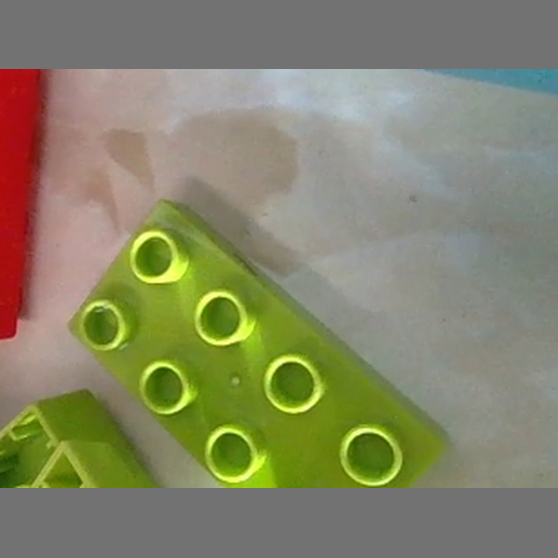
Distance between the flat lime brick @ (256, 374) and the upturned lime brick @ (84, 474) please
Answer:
Roughly 0.03 m.
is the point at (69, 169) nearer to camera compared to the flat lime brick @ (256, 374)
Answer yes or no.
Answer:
No.
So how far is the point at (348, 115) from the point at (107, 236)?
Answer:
Roughly 0.05 m.
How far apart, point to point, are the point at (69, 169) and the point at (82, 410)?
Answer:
Roughly 0.05 m.
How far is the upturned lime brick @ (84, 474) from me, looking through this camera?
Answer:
Roughly 0.11 m.
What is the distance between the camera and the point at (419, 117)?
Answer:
Roughly 0.12 m.
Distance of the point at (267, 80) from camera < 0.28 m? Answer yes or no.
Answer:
Yes.
